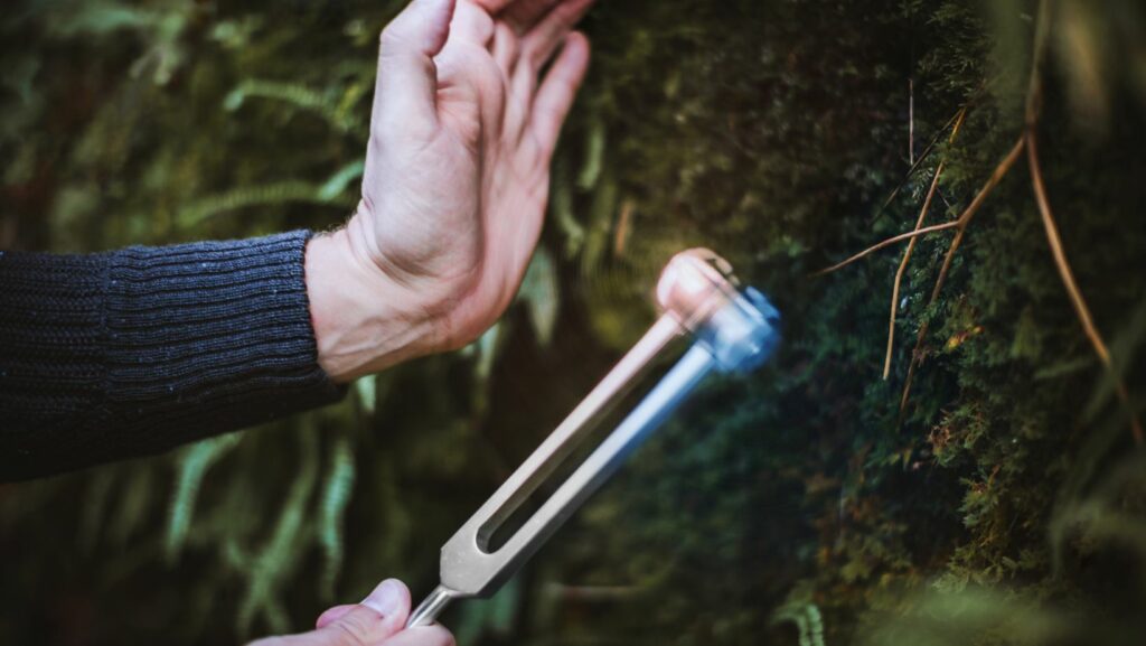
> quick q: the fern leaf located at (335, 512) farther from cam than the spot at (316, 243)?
yep
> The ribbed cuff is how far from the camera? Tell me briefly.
43.5 cm or so.
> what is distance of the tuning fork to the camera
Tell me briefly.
Around 35.5 cm.
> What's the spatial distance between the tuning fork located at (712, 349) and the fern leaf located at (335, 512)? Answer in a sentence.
The distance is about 32.7 cm.
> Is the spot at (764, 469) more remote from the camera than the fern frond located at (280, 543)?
nope
